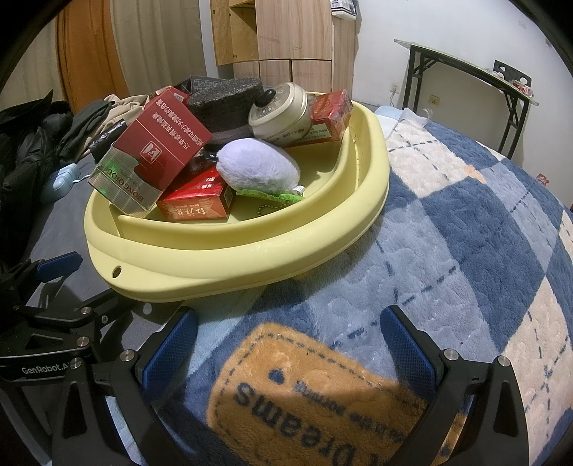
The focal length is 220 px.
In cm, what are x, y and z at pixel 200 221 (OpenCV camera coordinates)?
(-6.6, -1.6, 15.4)

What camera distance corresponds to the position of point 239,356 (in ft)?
0.304

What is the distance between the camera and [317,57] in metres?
1.277

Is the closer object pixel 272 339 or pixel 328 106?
pixel 272 339

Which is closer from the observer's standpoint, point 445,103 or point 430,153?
point 430,153

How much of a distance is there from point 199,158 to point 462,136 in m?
0.339

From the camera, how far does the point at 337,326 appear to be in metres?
0.100

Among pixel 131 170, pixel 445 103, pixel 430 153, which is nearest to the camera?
pixel 131 170

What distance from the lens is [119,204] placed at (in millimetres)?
119

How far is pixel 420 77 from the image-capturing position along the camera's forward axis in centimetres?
117.9

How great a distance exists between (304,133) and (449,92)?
207.0cm

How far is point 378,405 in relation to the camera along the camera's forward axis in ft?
0.242

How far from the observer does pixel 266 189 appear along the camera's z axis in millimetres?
133

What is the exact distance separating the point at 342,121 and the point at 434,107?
6.710 feet

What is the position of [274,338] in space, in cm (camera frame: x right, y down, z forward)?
(-0.7, 4.6, 9.8)

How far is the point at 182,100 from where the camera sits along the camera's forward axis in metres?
0.128

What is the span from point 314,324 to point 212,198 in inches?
3.97

